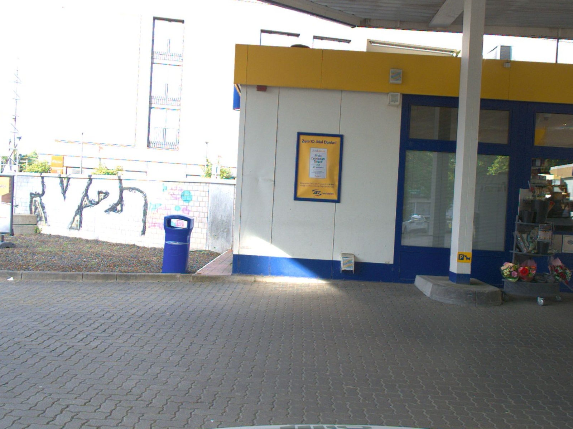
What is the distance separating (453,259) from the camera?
29.9 ft

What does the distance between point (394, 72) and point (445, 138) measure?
1.34 metres

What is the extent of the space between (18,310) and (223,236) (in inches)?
283

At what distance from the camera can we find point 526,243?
8.20 meters

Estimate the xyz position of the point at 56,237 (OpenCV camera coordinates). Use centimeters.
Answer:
(-683, 65, 1726)

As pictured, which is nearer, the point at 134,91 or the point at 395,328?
the point at 395,328

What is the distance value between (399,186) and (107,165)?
32750mm

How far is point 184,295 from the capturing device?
805cm

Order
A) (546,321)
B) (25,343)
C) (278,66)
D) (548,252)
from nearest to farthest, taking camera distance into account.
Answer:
(25,343) → (546,321) → (548,252) → (278,66)

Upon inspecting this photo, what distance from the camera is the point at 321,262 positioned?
30.5ft

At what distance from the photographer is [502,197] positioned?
30.5 ft

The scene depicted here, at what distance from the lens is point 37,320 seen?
6.76 m

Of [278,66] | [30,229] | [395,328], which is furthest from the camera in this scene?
[30,229]

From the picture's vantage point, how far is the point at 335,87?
9097 mm

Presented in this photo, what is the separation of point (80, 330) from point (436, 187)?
580cm

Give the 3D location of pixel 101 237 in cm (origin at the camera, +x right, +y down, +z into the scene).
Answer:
(-529, 62, 1661)

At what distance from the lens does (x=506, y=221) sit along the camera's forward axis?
928cm

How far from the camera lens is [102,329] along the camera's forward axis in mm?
6311

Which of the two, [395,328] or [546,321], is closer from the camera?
[395,328]

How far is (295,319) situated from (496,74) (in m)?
5.08

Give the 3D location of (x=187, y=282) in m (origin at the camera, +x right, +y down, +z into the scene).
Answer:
(-1.56, 1.01, 9.11)

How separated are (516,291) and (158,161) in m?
33.7

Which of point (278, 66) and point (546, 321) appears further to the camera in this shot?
point (278, 66)
